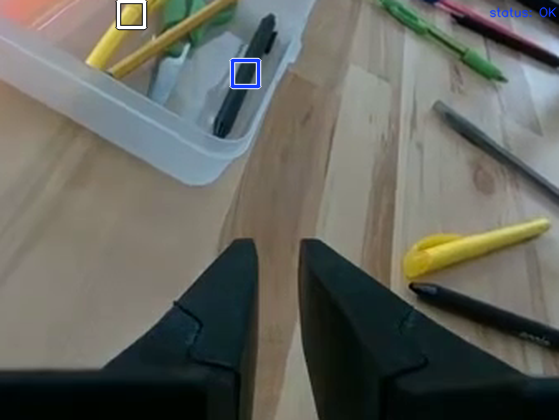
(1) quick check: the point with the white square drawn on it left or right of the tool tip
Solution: left
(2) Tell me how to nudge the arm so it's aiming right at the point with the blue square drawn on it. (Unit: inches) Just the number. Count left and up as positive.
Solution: (0.2, 0.1)
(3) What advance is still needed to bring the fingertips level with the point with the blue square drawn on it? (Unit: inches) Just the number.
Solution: 8.7
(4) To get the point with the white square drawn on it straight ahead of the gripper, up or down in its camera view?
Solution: up
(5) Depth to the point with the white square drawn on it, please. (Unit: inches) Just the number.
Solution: 11.6
